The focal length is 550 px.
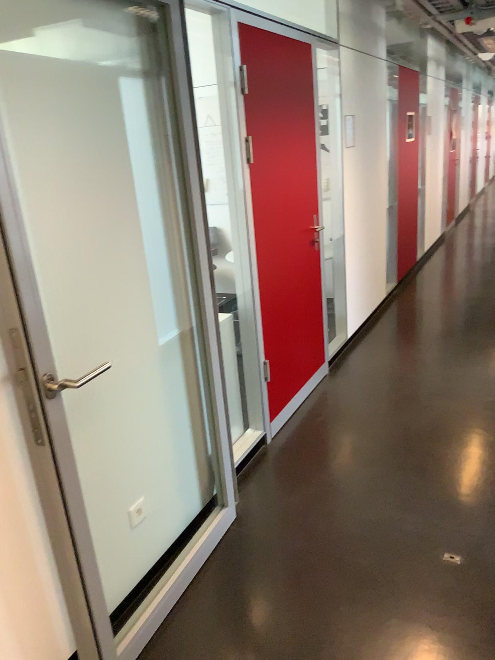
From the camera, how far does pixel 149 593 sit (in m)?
1.96

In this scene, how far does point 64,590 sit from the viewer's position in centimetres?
159

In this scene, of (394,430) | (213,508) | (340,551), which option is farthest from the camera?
(394,430)

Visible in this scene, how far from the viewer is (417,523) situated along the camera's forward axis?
91.0 inches

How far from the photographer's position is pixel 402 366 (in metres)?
3.88

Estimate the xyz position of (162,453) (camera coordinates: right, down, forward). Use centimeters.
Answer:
(-33, 52, 216)

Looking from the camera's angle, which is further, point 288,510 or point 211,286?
point 288,510

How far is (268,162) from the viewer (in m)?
2.90

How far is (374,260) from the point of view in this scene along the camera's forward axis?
4.99 m

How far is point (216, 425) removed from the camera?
2.31m

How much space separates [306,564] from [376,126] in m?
3.79

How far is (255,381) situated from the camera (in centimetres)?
295

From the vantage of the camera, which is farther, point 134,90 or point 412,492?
point 412,492

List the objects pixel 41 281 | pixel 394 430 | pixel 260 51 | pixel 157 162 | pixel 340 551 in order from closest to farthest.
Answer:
pixel 41 281, pixel 157 162, pixel 340 551, pixel 260 51, pixel 394 430

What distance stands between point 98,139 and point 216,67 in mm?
947

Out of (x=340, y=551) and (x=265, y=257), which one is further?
(x=265, y=257)

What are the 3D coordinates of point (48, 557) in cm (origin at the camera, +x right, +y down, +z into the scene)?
(-56, 67, 156)

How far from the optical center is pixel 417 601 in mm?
1934

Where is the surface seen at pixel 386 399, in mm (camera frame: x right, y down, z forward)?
(875, 479, 3420)

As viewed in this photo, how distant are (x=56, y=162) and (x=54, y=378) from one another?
62cm

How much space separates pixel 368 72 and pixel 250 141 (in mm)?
2306

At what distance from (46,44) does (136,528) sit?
1.63m

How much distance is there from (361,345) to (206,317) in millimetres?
2404
